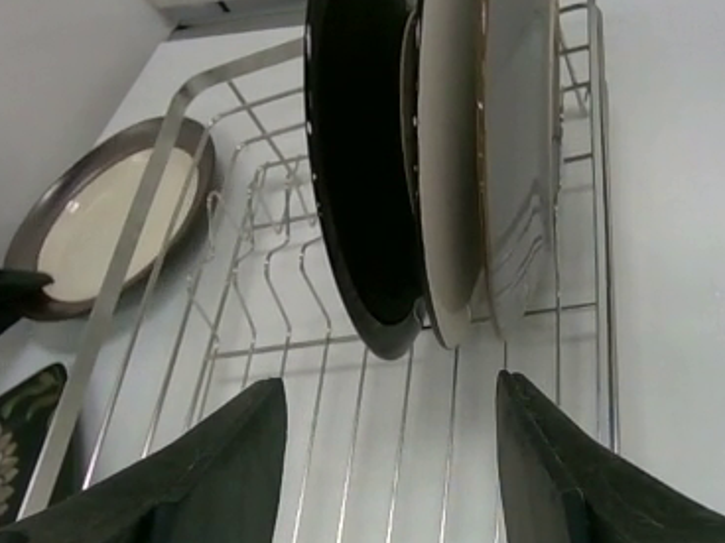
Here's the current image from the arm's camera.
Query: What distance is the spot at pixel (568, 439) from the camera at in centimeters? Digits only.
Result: 10.5
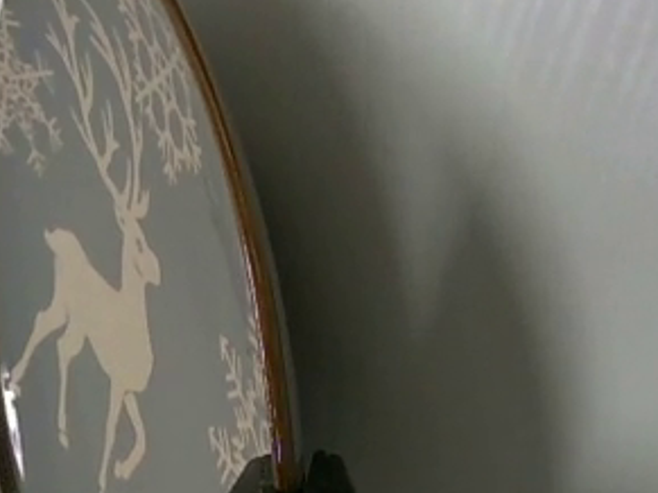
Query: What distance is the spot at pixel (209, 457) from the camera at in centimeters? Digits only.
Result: 18.7
